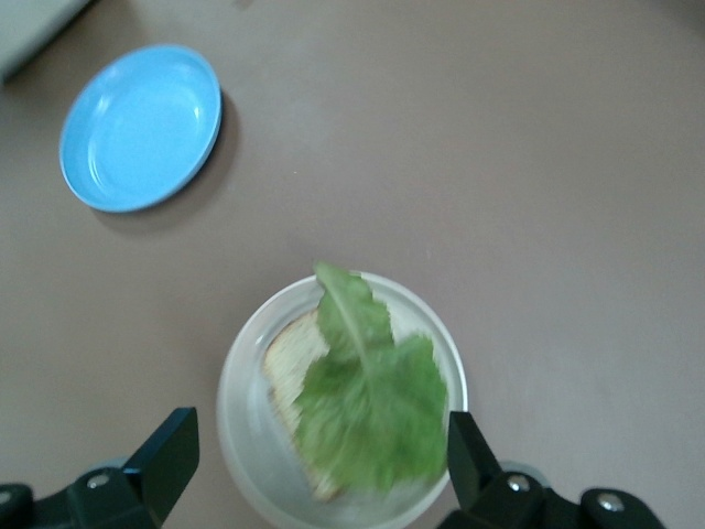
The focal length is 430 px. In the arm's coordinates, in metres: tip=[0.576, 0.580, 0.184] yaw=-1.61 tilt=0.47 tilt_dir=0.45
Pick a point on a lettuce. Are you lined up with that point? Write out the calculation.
Lettuce: at (370, 403)
Going straight down, the gripper lands at: (378, 411)
Offset right in the picture ≈ -0.004 m
Offset up in the picture ≈ 0.005 m
Picture right, in the arm's axes = (cos(yaw), sin(yaw)) = (cos(-1.61), sin(-1.61)) = (-0.039, -0.999)
Picture up, in the arm's axes = (-sin(yaw), cos(yaw)) = (0.999, -0.039)
Move = offset right · picture right + offset up · picture up = -0.004 · (-0.039, -0.999) + 0.005 · (0.999, -0.039) = (0.005, 0.004) m
Target = tip + move = (0.576, 0.580) + (0.005, 0.004) = (0.581, 0.584) m
Distance to move = √(0.005² + 0.004²) = 0.006 m
Lined up (within 0.02 m)? 0.006 < 0.02, so yes
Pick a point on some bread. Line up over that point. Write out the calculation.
Bread: at (285, 363)
Going straight down, the gripper lands at: (378, 411)
Offset right in the picture ≈ -0.090 m
Offset up in the picture ≈ 0.037 m
Picture right, in the arm's axes = (cos(yaw), sin(yaw)) = (cos(-1.61), sin(-1.61)) = (-0.039, -0.999)
Picture up, in the arm's axes = (-sin(yaw), cos(yaw)) = (0.999, -0.039)
Move = offset right · picture right + offset up · picture up = -0.090 · (-0.039, -0.999) + 0.037 · (0.999, -0.039) = (0.040, 0.088) m
Target = tip + move = (0.576, 0.580) + (0.040, 0.088) = (0.616, 0.668) m
Distance to move = √(0.040² + 0.088²) = 0.097 m
Lined up before moving (within 0.02 m)? 0.097 ≥ 0.02, so no
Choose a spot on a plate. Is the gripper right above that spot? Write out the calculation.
Plate: at (237, 408)
Going straight down, the gripper lands at: (378, 411)
Offset right in the picture ≈ -0.130 m
Offset up in the picture ≈ 0.001 m
Picture right, in the arm's axes = (cos(yaw), sin(yaw)) = (cos(-1.61), sin(-1.61)) = (-0.039, -0.999)
Picture up, in the arm's axes = (-sin(yaw), cos(yaw)) = (0.999, -0.039)
Move = offset right · picture right + offset up · picture up = -0.130 · (-0.039, -0.999) + 0.001 · (0.999, -0.039) = (0.006, 0.130) m
Target = tip + move = (0.576, 0.580) + (0.006, 0.130) = (0.582, 0.710) m
Distance to move = √(0.006² + 0.130²) = 0.130 m
Lined up (within 0.02 m)? 0.130 ≥ 0.02, so no
